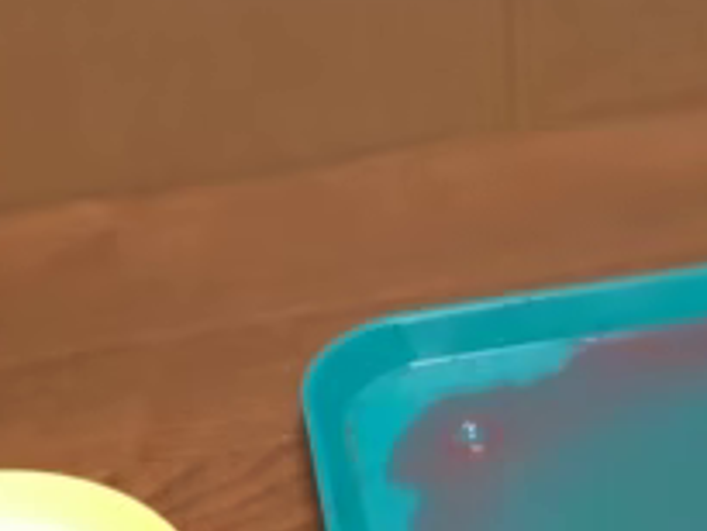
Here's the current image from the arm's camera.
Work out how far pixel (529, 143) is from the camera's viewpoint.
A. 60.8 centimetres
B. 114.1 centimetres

A. 60.8 centimetres

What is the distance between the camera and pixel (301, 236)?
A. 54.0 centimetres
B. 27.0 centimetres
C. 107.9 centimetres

A. 54.0 centimetres

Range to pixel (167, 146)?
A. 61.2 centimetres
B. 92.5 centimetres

A. 61.2 centimetres

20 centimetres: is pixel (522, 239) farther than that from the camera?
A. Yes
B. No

A. Yes

